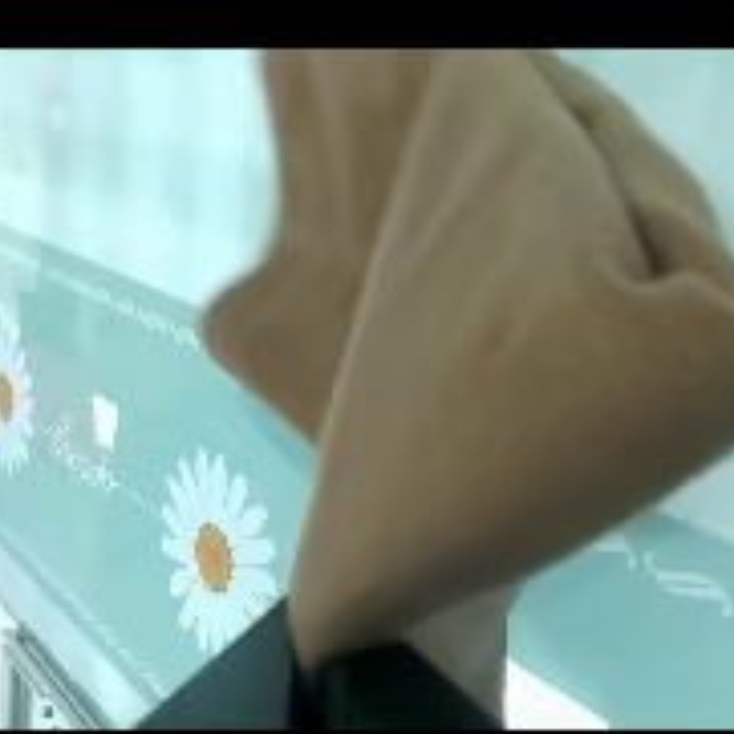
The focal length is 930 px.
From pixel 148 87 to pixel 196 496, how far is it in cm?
23.7

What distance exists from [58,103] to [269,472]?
31.2 centimetres

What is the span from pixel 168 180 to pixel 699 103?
0.320m

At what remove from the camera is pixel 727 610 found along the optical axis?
303 mm

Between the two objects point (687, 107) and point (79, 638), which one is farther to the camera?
point (79, 638)

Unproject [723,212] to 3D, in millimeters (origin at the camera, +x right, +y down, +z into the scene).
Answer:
(104, -45, 284)

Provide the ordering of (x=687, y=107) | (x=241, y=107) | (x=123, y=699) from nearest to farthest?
1. (x=687, y=107)
2. (x=241, y=107)
3. (x=123, y=699)

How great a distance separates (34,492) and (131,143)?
0.338 metres

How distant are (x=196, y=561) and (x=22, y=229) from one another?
1.033ft

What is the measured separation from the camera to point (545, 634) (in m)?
0.361

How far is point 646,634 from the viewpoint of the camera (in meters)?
0.327

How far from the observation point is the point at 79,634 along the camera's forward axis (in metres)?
0.710

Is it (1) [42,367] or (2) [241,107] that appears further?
(1) [42,367]

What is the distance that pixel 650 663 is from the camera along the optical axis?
1.075 feet

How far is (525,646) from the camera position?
1.213 ft

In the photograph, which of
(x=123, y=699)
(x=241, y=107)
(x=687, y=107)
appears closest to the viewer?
(x=687, y=107)

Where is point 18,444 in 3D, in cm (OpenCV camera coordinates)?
(-29.6, 6.5, 77.0)

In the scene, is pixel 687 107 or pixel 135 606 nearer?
pixel 687 107

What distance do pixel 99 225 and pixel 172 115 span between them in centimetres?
12.0

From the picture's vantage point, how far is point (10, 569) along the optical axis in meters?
0.817

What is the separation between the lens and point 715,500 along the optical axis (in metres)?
0.301

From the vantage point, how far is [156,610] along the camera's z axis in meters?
0.604

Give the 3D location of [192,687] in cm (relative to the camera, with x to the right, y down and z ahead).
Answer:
(-2.7, 5.0, 13.9)
